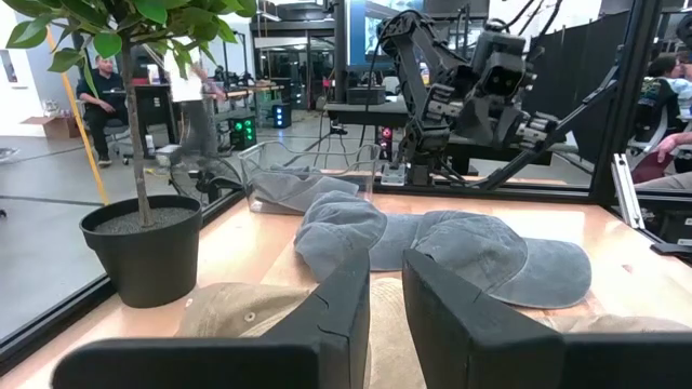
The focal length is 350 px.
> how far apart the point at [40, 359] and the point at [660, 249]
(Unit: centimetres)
75.9 cm
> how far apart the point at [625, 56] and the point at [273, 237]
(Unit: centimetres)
65.9 cm
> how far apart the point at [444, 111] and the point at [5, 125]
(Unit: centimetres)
527.6 cm
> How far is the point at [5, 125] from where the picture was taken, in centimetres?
389.1 cm
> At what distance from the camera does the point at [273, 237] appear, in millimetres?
555 mm
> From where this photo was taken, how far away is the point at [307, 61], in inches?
168.2 in
